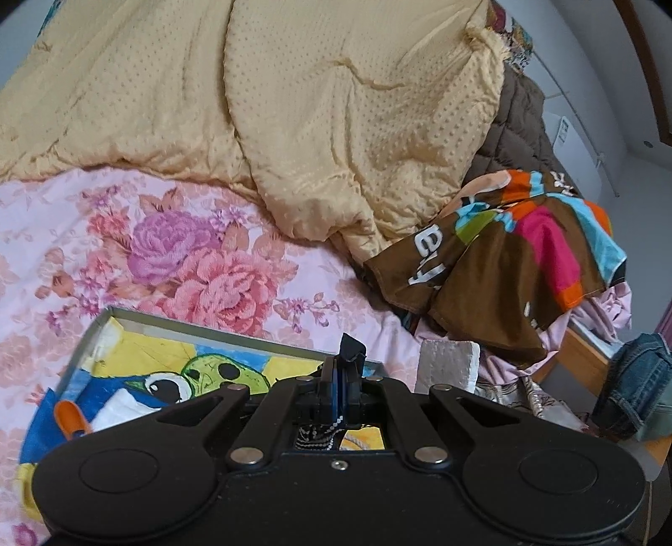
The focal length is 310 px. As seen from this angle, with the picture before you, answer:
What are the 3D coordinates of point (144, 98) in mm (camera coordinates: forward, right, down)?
(408, -354, -346)

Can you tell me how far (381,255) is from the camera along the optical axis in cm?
49.0

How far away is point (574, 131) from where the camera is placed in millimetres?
1111

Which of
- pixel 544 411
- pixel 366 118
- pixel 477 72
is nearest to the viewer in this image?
pixel 544 411

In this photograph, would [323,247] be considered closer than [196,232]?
No

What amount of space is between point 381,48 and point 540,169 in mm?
520

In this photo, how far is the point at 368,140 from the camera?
2.170 feet

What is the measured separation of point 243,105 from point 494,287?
548 millimetres

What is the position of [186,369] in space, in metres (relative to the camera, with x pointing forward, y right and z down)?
(0.302, -0.165, 0.086)

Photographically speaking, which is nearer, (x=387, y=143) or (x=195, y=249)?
(x=195, y=249)

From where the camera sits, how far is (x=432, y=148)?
560 mm

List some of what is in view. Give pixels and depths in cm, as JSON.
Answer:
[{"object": "floral bedsheet", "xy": [125, 234], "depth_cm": 34.7}, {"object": "brown padded coat", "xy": [521, 113], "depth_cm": 55.3}, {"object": "large yellow quilt", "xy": [251, 105], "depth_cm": 52.1}, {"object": "brown multicoloured garment", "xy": [504, 261], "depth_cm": 43.8}]

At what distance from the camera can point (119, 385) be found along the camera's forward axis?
0.241 metres

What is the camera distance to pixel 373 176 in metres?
0.627

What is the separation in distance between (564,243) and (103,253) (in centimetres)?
67.1

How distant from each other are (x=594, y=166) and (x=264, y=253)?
77.38 inches

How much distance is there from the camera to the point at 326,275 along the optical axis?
505 mm

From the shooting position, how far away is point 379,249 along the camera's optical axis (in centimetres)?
52.4
